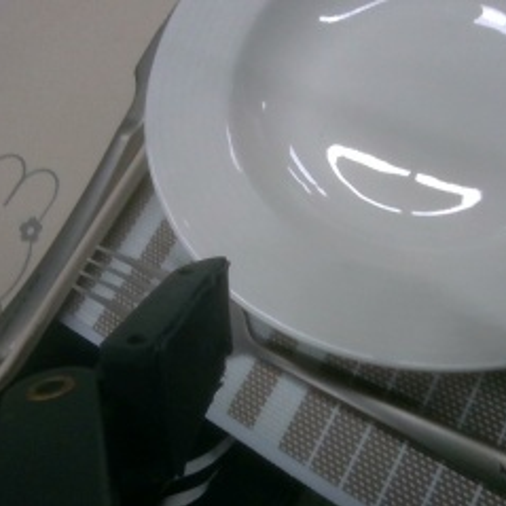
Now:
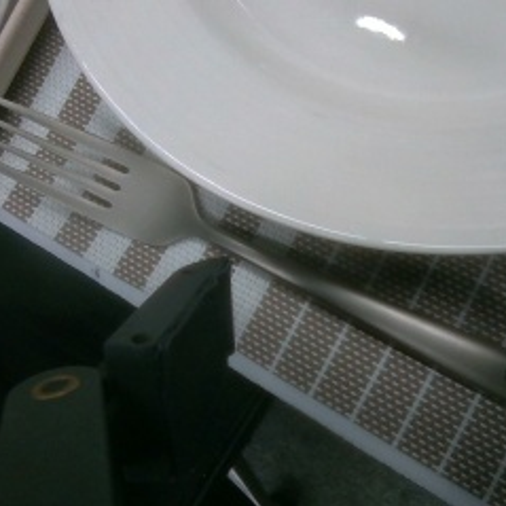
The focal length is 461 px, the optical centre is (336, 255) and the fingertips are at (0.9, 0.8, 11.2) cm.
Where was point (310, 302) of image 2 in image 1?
[339, 407]
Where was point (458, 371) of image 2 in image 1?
[459, 462]
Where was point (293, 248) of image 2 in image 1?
[325, 363]
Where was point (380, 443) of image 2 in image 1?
out of view
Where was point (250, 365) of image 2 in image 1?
[290, 461]
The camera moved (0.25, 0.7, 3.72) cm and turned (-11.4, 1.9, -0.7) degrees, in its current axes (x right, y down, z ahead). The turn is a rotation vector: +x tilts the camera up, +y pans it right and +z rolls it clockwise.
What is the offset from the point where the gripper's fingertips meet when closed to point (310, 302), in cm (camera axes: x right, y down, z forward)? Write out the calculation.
Match in image 1: (339, 407)
Lens distortion: small
With the camera's turn undone = (339, 407) rotated by (11.4, -1.9, 0.7) degrees = (323, 310)
Shift in x = 323 − 310 = 13 px
Pixels from centre = 323 − 336 = -13 px
Depth = (focal length × move right − pixels from centre × move ahead) ÷ shift = (461 × 0.25 − (-13) × 3.72) ÷ 13 = (115.25 − (-48.36)) ÷ 13 = 163.61 ÷ 13 = 12.6 cm
Right of the camera = (x − centre x) × depth ÷ focal length = (310 − 336) × 12.6 ÷ 461 = -0.7 cm
Down from the camera = (y − centre y) × depth ÷ focal length = (302 − 255) × 12.6 ÷ 461 = 1.3 cm
Offset = (right, down, depth) − fingertips = (-0.7, 1.3, 12.6) − (0.9, 0.8, 11.2) = (-1.6, 0.5, 1.4) cm
Between the fingers? maybe
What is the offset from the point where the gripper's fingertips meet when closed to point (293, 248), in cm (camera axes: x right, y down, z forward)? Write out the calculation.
Match in image 1: (325, 363)
Lens distortion: small
With the camera's turn undone = (325, 363) rotated by (11.4, -1.9, 0.7) degrees = (309, 269)
Shift in y = 269 − 248 = 21 px
Pixels from centre = 269 − 255 = 14 px
Depth = (focal length × move down − pixels from centre × move ahead) ÷ shift = (461 × 0.7 − 14 × 3.72) ÷ 21 = (322.7 − 52.08) ÷ 21 = 270.62 ÷ 21 = 12.9 cm
Right of the camera = (x − centre x) × depth ÷ focal length = (293 − 336) × 12.9 ÷ 461 = -1.2 cm
Down from the camera = (y − centre y) × depth ÷ focal length = (248 − 255) × 12.9 ÷ 461 = -0.2 cm
Offset = (right, down, depth) − fingertips = (-1.2, -0.2, 12.9) − (0.9, 0.8, 11.2) = (-2.1, -1.0, 1.7) cm
Between the fingers? no
